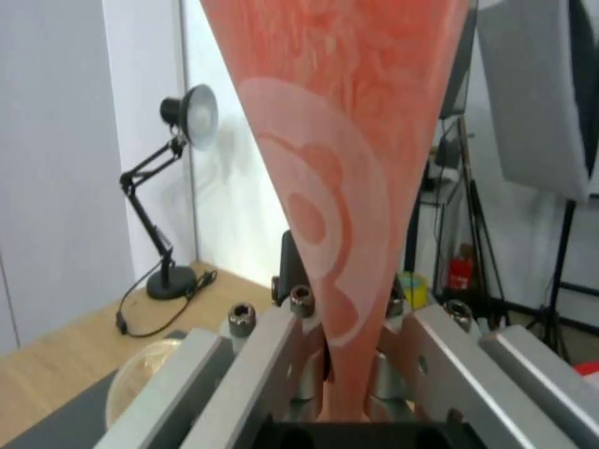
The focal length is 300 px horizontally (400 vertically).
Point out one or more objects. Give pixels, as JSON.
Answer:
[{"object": "cup", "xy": [340, 155]}]

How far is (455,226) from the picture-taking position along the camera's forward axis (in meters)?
2.375

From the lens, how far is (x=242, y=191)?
0.911m

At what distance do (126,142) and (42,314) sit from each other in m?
0.534

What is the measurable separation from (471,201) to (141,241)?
7.477ft

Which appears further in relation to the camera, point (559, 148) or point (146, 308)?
point (559, 148)

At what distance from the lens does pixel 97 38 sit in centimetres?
105.9

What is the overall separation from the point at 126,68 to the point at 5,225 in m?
0.528

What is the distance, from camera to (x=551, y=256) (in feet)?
7.563

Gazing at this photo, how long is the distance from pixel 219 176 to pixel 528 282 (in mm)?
2605

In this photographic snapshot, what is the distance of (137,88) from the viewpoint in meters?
1.055

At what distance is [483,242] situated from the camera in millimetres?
2518

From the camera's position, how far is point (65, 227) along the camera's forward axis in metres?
1.057

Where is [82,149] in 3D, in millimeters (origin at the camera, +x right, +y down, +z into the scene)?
(-784, -200, 1068)

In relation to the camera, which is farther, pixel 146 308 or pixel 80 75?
pixel 80 75

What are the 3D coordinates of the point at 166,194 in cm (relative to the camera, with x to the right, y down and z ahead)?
(-47.0, -7.8, 105.3)

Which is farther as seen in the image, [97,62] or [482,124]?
[482,124]

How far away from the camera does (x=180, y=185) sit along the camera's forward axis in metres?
1.014
